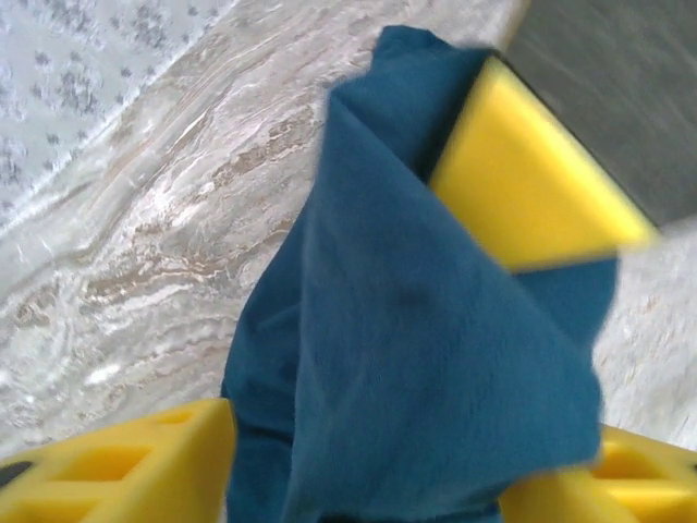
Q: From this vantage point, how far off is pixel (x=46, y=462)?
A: 6.5 cm
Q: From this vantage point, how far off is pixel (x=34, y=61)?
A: 44.2 cm
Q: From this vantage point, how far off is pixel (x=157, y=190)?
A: 42.9 cm
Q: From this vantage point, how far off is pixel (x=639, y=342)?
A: 25.9 cm
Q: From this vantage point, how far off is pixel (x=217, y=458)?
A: 8.5 cm
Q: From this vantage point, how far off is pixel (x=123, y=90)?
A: 51.9 cm
